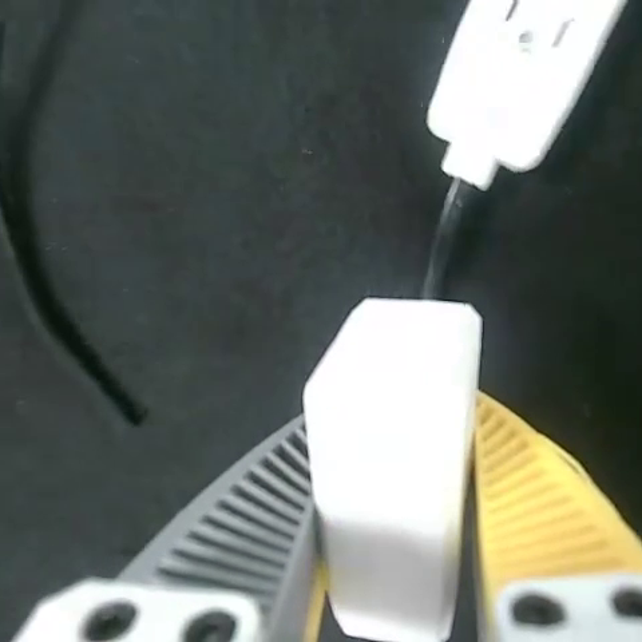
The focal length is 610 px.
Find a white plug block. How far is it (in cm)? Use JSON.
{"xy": [522, 56], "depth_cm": 13.1}
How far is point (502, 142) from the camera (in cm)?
13.7
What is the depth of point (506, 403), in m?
0.173
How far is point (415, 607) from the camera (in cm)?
10.6
